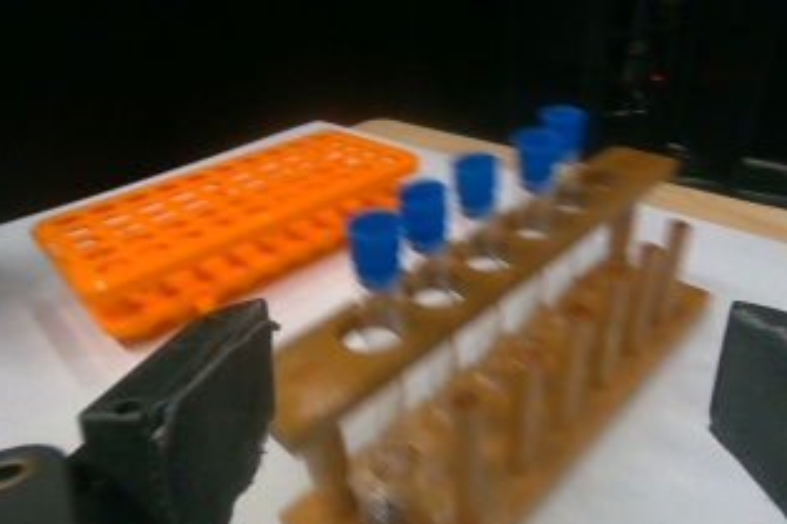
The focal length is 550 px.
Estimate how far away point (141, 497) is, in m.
0.062
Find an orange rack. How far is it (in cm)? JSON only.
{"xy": [164, 249], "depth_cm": 31.8}
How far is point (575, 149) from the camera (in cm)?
22.6
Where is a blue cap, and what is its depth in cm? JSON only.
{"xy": [374, 221], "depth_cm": 15.5}
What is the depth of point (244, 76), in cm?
122.6
